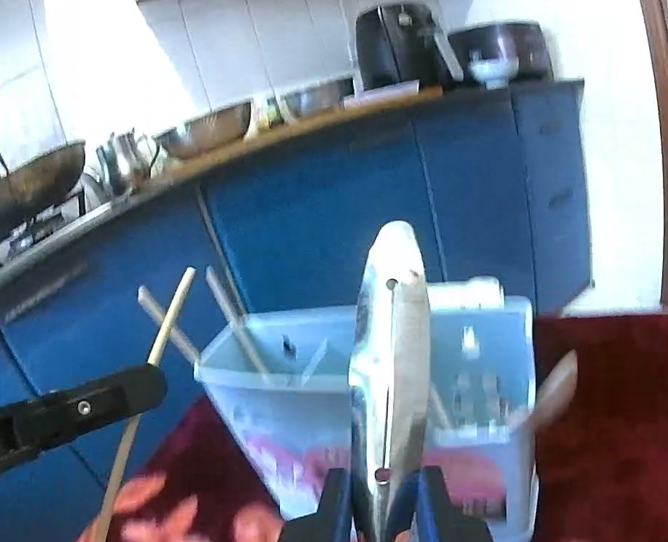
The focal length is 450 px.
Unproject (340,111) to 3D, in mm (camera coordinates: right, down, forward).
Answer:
(7, -303, 812)

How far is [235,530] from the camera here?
296 mm

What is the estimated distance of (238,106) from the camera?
33.20 inches

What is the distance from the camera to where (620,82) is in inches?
44.50

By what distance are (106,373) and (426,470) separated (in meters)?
0.669

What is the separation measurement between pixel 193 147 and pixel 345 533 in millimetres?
851

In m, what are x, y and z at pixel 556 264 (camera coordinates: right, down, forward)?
(0.719, -0.045, 1.340)

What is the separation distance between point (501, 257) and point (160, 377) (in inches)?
43.93

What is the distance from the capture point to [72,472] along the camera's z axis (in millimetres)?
614

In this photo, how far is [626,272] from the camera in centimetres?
138.1

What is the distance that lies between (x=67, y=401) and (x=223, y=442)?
12.01 inches

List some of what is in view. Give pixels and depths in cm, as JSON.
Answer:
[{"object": "steel utensil", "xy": [388, 373], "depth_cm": 12.1}]

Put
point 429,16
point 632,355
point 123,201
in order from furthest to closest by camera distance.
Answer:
point 429,16
point 123,201
point 632,355

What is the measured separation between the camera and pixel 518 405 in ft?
0.716

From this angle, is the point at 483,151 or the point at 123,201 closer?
the point at 123,201

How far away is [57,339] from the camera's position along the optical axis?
23.40 inches

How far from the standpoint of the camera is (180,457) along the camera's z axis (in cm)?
40.6

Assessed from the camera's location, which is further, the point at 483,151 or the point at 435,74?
the point at 435,74
